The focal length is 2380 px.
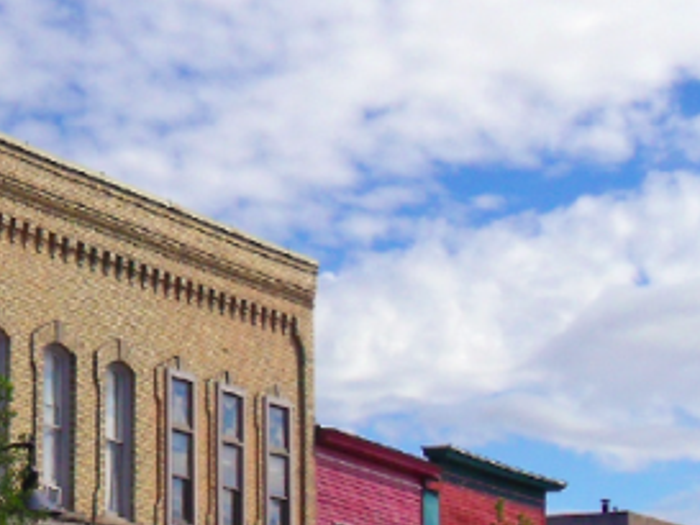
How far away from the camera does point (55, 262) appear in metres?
39.0

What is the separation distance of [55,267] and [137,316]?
8.81 ft

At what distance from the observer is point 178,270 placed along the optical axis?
42606 millimetres

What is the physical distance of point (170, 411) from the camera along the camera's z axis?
4183cm

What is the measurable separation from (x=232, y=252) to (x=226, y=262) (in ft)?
1.03

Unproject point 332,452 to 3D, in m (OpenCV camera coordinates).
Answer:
(-0.37, 3.84, 48.45)

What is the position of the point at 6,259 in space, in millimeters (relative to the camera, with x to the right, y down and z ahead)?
(-5449, -46, 37654)

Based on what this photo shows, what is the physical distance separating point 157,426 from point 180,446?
1065 millimetres

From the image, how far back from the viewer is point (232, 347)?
44452 mm

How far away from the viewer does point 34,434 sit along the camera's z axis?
3664 centimetres

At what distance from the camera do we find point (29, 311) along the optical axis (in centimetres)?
3818

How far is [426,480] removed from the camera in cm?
5315

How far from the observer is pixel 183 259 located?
42.8 meters

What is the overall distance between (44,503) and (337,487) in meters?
18.8

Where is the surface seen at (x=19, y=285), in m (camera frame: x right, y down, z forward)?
(-5.28, 0.37, 37.95)

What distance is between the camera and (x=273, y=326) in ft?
151

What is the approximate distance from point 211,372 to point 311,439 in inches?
149
